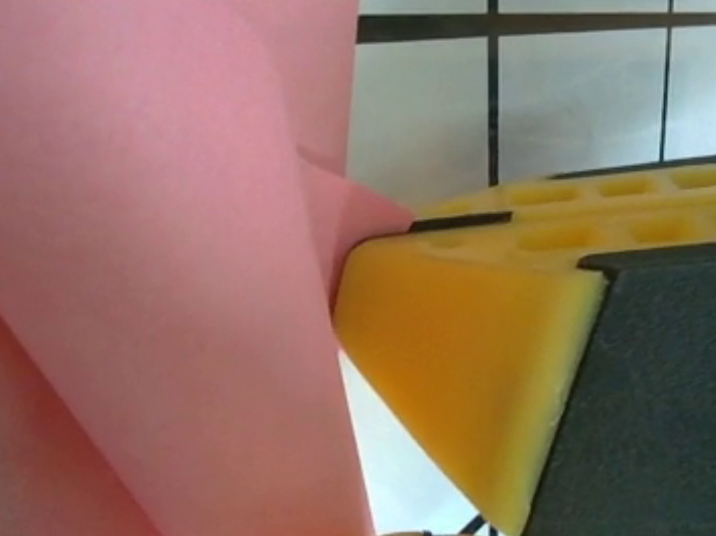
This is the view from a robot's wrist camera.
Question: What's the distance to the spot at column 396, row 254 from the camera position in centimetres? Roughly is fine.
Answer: 10

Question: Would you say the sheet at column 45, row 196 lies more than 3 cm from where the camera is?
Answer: yes

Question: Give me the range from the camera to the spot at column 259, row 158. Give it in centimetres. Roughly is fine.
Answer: 9

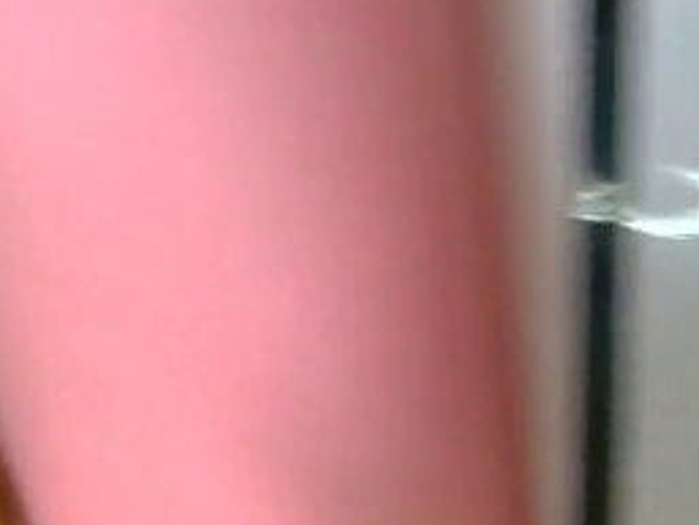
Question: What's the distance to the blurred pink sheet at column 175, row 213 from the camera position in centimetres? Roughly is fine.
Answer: 10

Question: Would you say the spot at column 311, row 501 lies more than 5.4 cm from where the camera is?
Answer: yes

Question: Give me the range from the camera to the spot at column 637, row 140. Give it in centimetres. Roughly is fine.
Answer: 7

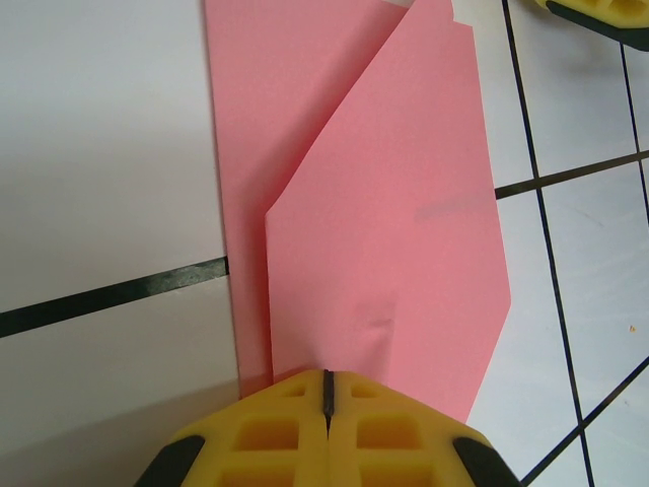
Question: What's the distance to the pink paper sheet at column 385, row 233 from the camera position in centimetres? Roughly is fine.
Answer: 11

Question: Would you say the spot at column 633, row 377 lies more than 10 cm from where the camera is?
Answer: yes

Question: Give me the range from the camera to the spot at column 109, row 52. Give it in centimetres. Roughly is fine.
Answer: 8

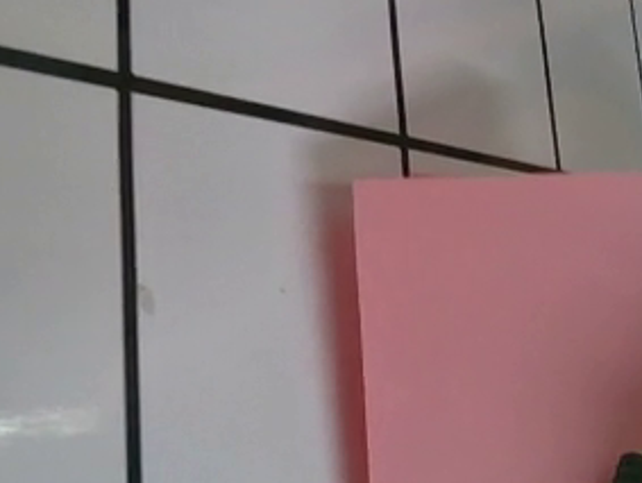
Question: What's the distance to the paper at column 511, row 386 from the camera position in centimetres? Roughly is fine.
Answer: 23

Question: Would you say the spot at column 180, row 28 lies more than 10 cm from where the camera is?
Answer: yes

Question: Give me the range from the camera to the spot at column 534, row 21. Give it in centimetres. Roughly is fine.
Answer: 34

